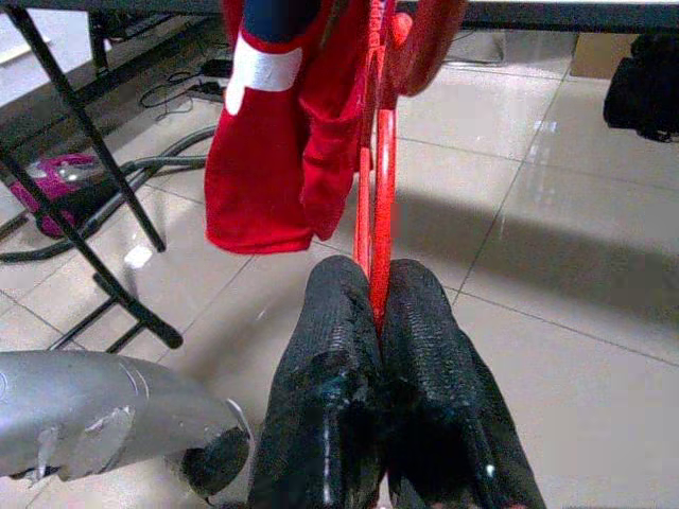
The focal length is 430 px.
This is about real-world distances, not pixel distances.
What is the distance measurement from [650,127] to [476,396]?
1542 millimetres

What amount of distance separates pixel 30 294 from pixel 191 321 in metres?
0.552

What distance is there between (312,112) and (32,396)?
0.279 m

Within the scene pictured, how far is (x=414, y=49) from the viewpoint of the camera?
6.0 centimetres

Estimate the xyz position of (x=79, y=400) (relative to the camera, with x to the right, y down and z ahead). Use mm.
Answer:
(-197, 117, 329)

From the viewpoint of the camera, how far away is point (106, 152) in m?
1.028

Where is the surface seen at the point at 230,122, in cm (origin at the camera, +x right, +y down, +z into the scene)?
(-6.8, -8.0, 27.6)

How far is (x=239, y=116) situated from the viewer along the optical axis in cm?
27.1

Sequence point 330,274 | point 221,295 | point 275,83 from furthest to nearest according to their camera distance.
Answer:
1. point 221,295
2. point 275,83
3. point 330,274

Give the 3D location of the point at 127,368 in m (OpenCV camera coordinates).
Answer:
(-0.189, 0.109, 0.388)

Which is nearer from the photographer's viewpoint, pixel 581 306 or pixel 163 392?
pixel 163 392

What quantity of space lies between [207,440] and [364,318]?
0.481 meters

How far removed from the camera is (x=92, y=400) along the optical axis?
1.107 ft

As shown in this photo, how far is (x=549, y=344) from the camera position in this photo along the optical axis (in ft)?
2.963

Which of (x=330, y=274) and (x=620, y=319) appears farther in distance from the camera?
(x=620, y=319)

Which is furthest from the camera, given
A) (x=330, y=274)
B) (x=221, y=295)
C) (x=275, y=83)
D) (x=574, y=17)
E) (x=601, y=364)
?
(x=221, y=295)

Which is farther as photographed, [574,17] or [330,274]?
[574,17]

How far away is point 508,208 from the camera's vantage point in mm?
1164

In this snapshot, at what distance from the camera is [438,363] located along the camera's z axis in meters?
0.062

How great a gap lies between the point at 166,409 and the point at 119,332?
757 millimetres

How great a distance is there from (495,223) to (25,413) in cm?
106.7

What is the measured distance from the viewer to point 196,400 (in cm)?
45.8

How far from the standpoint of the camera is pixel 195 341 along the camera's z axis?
39.90 inches
